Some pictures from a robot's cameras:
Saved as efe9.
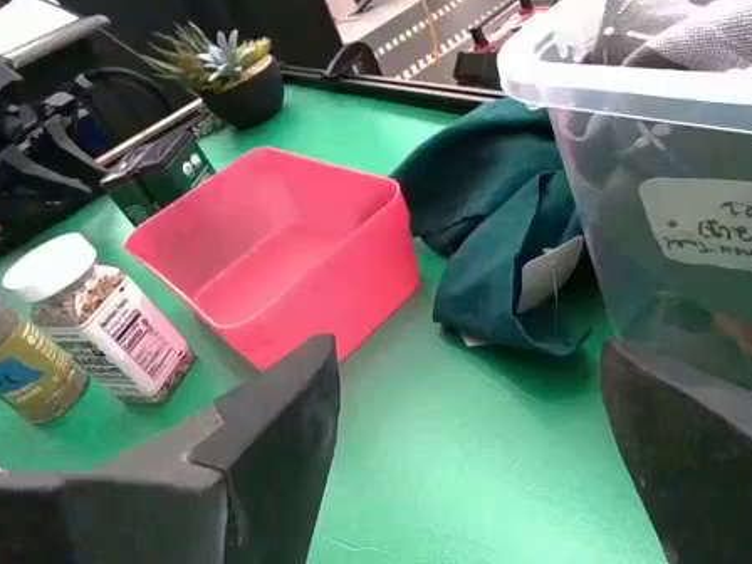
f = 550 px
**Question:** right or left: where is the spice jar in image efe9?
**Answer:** left

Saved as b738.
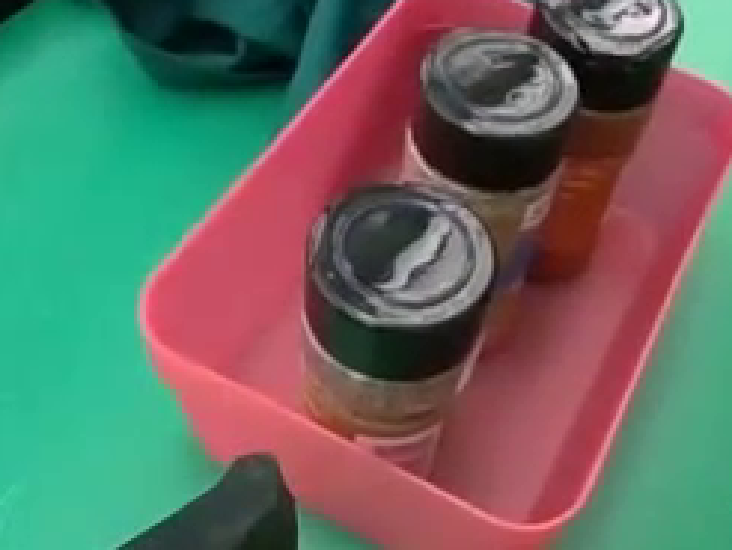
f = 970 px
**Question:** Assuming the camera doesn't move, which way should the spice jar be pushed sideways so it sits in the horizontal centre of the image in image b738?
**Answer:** left

